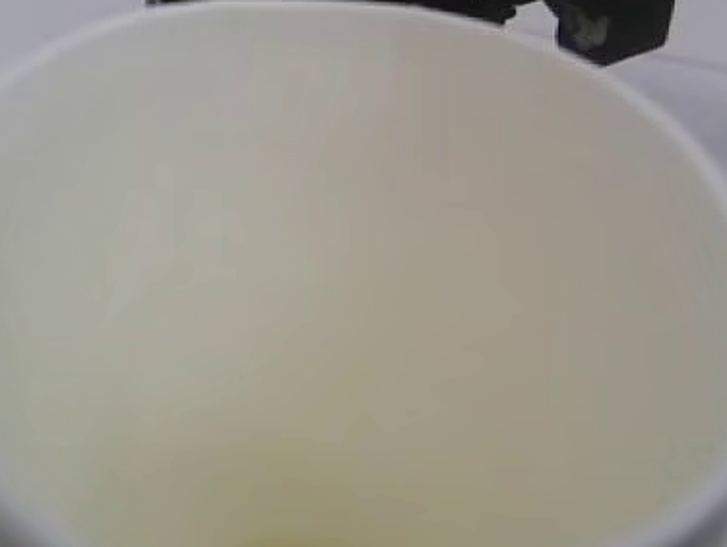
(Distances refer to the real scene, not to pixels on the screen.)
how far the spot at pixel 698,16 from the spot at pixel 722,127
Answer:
Roughly 119 mm.
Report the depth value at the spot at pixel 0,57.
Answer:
Roughly 358 mm.
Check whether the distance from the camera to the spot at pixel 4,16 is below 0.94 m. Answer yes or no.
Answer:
Yes.
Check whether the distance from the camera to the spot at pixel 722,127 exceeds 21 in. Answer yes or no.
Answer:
No.
